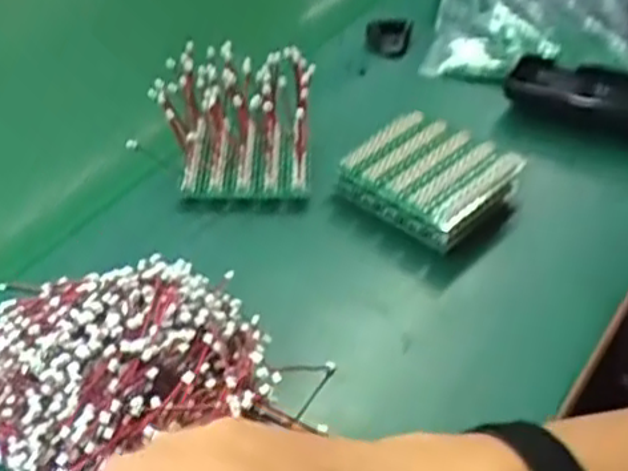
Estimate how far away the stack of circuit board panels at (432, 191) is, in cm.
48.7
